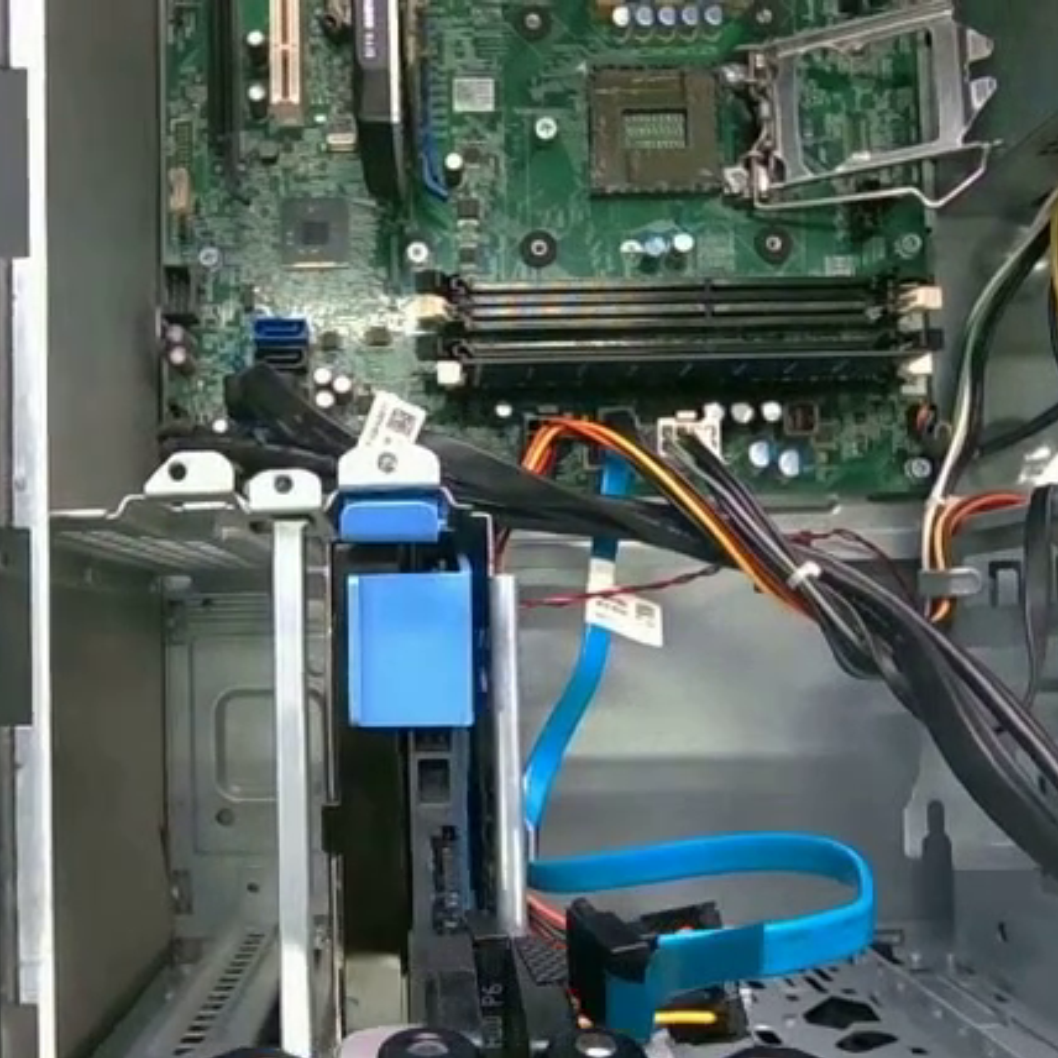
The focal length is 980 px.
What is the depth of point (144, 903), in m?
0.281
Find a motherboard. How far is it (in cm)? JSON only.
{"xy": [468, 208], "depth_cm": 31.1}
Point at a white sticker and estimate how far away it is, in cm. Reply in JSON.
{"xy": [626, 616], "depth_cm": 26.5}
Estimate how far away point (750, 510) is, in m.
0.258
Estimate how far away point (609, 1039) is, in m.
0.114
